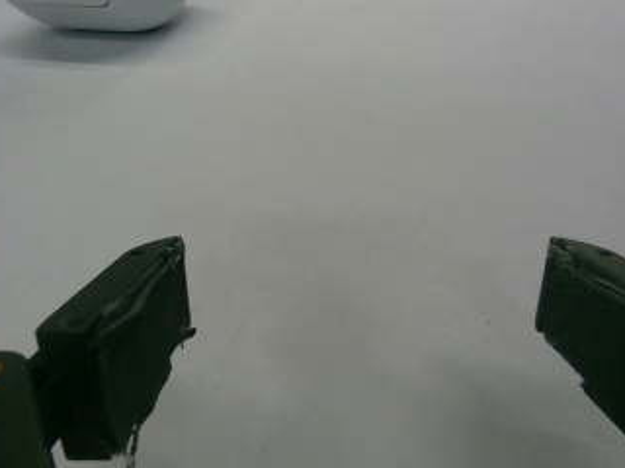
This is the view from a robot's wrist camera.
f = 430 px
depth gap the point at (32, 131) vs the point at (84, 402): 15.4 cm
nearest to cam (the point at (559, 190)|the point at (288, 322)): the point at (288, 322)
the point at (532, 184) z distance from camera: 16.6 cm
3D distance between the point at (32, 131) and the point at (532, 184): 24.0 cm
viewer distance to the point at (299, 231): 16.0 cm
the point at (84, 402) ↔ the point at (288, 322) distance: 7.4 cm
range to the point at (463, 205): 16.1 cm
